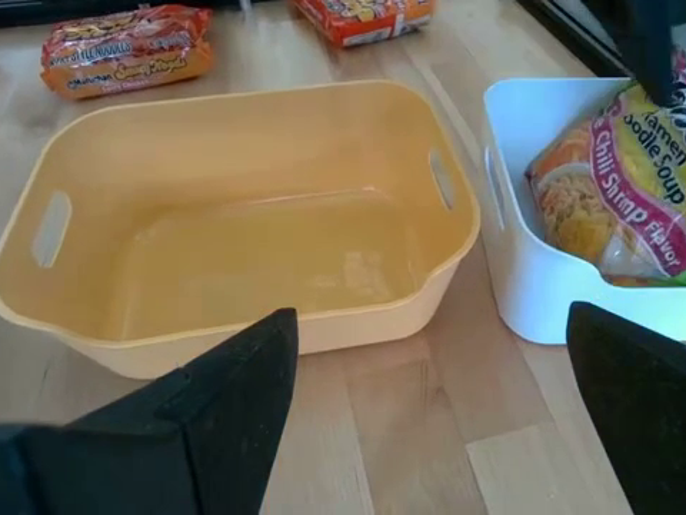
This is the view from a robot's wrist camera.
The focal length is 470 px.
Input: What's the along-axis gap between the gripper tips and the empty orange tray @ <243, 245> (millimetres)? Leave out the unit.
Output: 183
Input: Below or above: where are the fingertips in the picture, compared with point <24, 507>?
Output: above
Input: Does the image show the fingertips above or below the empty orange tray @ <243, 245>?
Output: below
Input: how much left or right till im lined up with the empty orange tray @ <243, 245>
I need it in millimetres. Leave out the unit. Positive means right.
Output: -99
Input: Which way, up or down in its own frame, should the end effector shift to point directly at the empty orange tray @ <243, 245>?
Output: down
